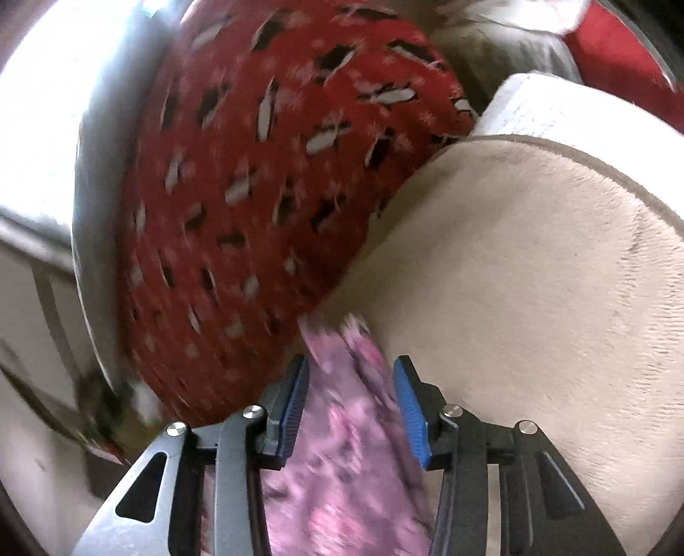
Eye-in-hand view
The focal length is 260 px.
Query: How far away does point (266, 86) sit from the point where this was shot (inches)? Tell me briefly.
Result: Depth: 7.2 inches.
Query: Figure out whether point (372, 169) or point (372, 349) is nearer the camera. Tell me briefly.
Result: It's point (372, 349).
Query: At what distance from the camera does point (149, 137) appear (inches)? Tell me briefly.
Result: I'd say 7.2 inches.
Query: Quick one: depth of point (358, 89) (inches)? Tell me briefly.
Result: It's 7.8 inches away.
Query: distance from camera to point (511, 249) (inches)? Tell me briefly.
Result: Somewhere near 4.7 inches.
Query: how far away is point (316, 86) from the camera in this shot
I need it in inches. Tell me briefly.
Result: 7.5 inches.
